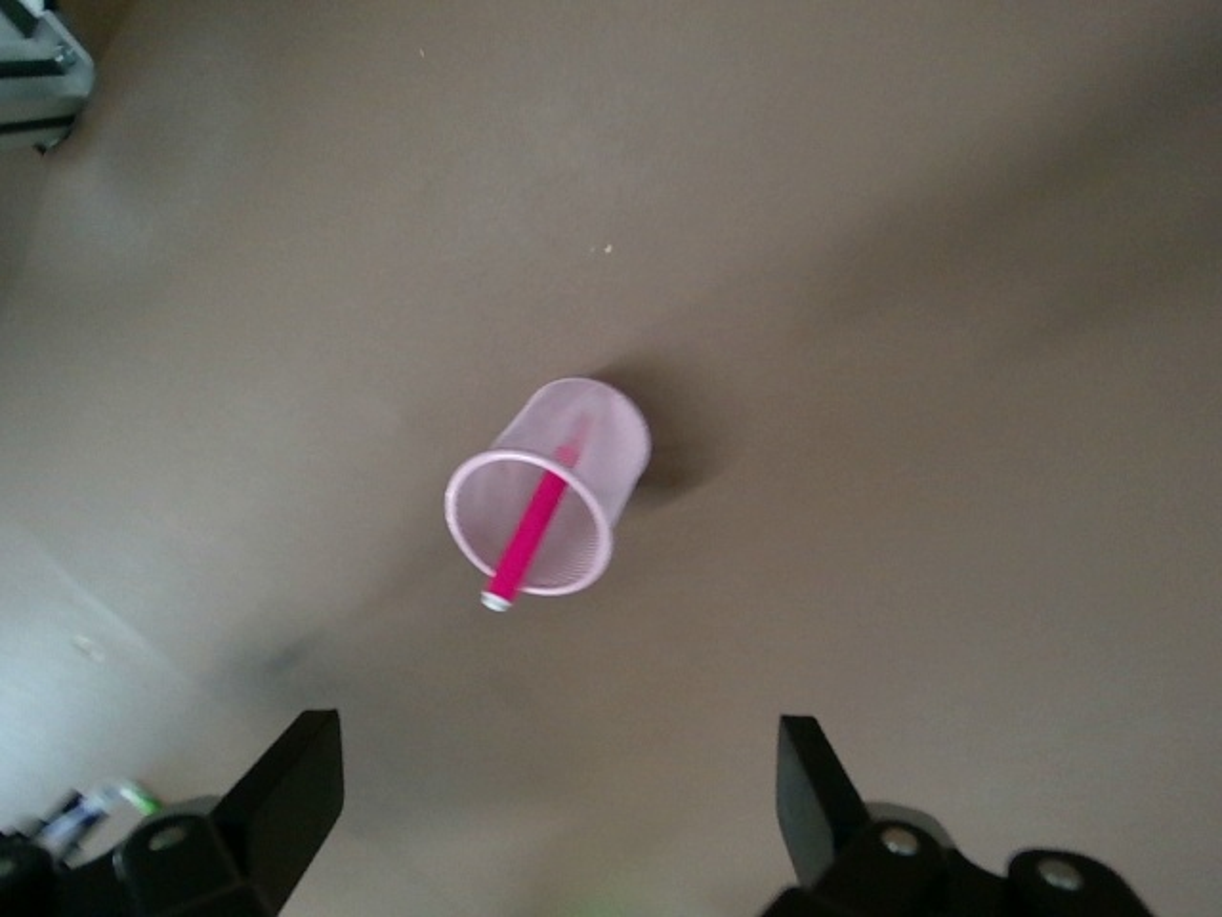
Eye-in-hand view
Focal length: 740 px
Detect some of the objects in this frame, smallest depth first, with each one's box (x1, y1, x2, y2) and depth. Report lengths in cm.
pink marker: [481, 416, 588, 611], 39.2 cm
pink mesh cup: [445, 378, 651, 611], 40.3 cm

